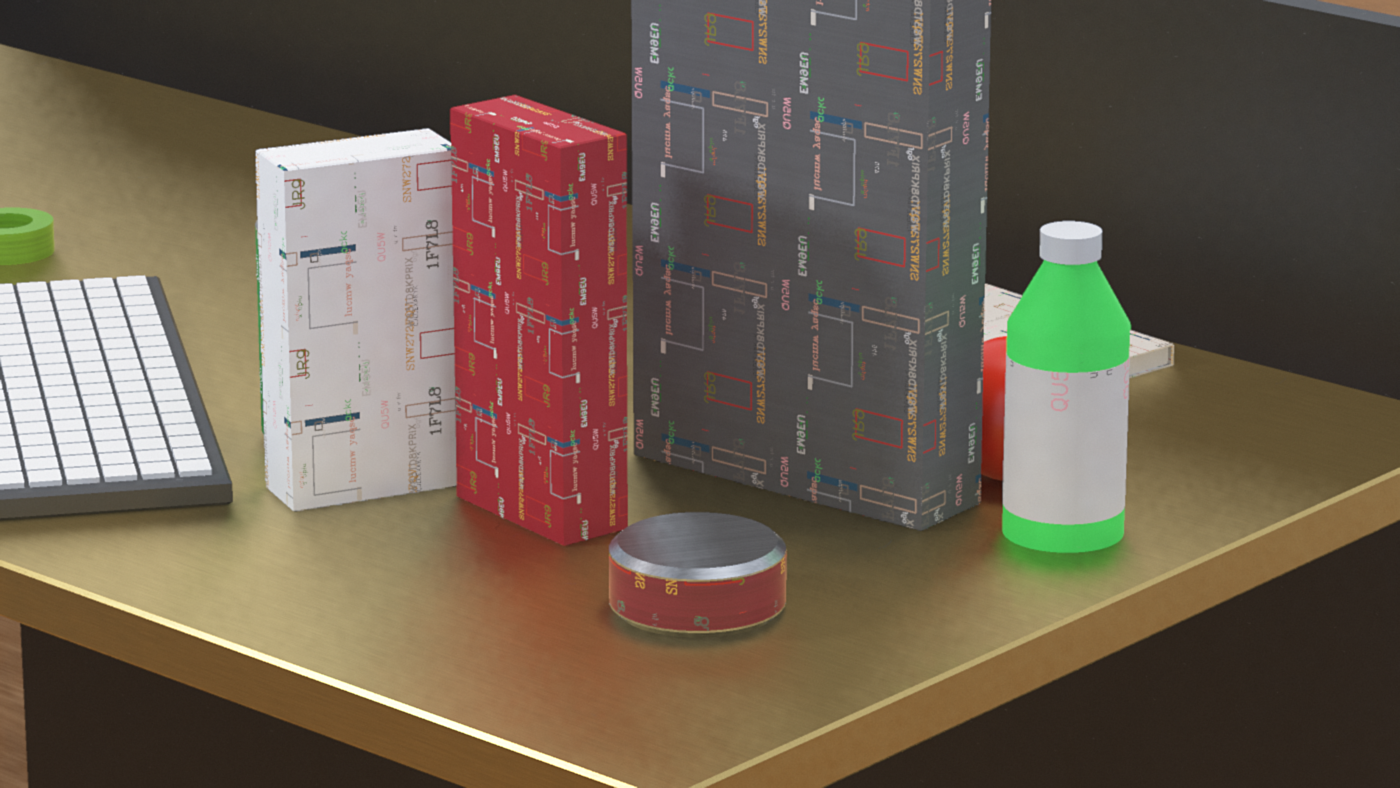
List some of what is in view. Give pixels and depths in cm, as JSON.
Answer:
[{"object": "keyboard", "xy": [100, 403], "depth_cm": 252.2}, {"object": "box", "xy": [540, 317], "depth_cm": 234.1}]

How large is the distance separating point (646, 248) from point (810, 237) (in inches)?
4.27

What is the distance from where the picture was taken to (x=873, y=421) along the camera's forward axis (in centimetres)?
238.7

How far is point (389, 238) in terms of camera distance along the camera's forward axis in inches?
94.11

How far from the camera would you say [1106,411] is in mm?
2341

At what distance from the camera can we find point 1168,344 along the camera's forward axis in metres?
2.633

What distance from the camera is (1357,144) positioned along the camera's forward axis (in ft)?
8.738

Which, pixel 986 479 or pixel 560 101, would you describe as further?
pixel 560 101

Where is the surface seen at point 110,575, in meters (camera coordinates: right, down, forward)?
(-0.289, 0.089, 2.327)

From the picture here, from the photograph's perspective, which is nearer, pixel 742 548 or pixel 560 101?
pixel 742 548

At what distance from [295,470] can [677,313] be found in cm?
21.4

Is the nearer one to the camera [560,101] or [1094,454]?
[1094,454]

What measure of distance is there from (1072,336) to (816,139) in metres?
0.163

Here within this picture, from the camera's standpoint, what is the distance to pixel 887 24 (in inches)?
91.26

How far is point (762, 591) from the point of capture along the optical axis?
2.252 m

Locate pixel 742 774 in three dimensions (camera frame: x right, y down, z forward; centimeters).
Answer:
(1.9, 16.9, 210.6)

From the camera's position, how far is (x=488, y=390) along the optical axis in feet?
7.844

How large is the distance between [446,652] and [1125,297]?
2.303 ft
